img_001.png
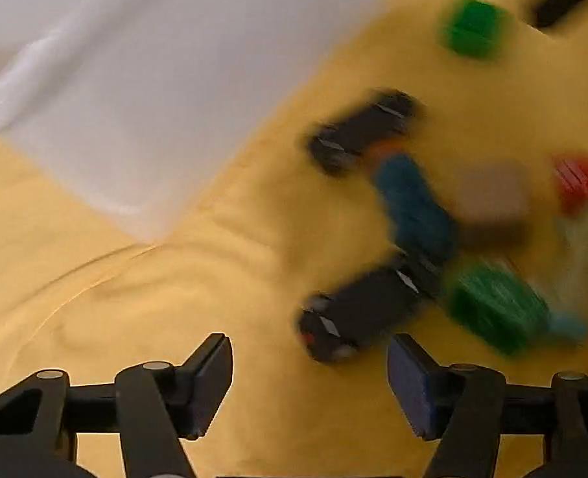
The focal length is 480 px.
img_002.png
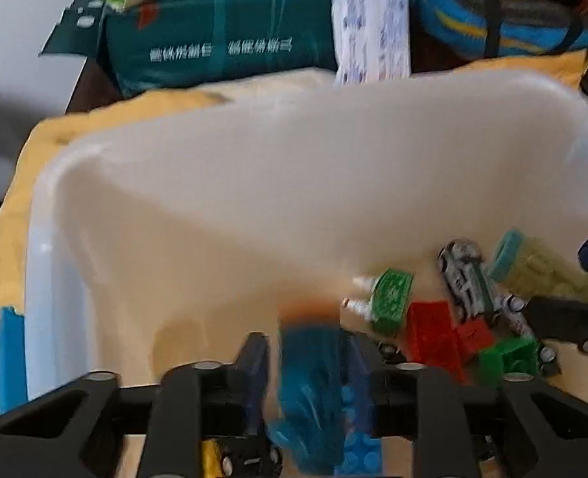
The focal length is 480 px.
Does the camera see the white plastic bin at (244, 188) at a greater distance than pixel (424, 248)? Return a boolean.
false
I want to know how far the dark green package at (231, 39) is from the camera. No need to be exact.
0.41 meters
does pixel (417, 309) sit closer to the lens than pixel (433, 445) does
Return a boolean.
false
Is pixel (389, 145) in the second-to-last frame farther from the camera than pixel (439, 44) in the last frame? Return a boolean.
false
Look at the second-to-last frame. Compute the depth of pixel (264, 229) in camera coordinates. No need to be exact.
0.25 meters
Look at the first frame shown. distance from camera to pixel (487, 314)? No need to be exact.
0.18 meters
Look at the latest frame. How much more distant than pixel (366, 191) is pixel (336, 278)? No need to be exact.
0.04 meters
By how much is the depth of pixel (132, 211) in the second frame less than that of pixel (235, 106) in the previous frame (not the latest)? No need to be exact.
0.05 meters
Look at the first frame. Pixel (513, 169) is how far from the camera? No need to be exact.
0.19 meters
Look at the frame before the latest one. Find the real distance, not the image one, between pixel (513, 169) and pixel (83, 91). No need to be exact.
0.18 meters
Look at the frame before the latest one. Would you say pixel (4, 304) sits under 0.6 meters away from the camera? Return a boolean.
true
